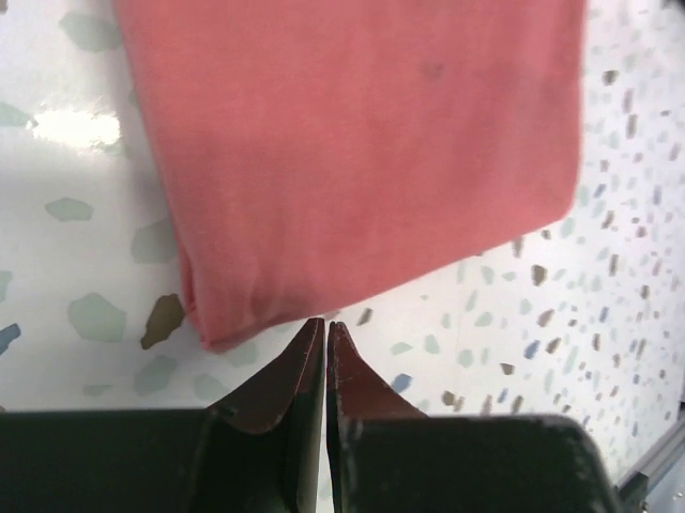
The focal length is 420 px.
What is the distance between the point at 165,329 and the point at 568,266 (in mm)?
291

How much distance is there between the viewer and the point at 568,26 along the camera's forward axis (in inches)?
9.44

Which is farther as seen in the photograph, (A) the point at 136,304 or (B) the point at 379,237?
(B) the point at 379,237

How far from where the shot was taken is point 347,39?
6.19 inches

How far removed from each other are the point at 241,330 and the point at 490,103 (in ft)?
0.54

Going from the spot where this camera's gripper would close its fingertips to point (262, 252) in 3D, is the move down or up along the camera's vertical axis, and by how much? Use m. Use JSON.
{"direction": "up", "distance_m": 0.027}

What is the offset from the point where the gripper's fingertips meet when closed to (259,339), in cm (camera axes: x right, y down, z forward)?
(-2.8, 0.8, 2.0)

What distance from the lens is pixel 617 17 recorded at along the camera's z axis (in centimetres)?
30.3

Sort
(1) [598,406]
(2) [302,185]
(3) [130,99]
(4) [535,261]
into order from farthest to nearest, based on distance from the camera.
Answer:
(1) [598,406] > (4) [535,261] > (2) [302,185] > (3) [130,99]

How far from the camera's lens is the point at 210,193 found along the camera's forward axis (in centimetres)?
13.6

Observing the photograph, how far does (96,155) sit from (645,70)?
413mm

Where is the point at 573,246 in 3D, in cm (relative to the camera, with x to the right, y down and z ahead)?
(17.1, -1.0, 31.7)

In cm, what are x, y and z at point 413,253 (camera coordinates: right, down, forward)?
(3.0, -0.3, 19.7)

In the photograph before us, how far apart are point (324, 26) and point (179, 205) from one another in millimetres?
84

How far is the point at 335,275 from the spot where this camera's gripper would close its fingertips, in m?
0.03

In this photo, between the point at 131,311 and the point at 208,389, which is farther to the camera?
the point at 208,389

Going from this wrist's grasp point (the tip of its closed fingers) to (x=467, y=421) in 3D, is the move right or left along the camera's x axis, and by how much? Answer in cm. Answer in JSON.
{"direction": "right", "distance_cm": 1.8}

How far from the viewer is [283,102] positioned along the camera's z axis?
146 mm

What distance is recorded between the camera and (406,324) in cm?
21.8

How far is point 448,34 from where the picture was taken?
0.19 m

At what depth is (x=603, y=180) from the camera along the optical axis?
33.1 centimetres

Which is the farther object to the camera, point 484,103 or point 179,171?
point 484,103

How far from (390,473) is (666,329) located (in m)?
0.60

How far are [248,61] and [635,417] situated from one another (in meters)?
0.56

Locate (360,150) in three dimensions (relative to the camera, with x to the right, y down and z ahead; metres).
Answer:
(0.004, -0.044, 0.169)

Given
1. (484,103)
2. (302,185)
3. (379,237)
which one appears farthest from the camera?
(484,103)

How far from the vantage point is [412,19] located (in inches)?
6.85
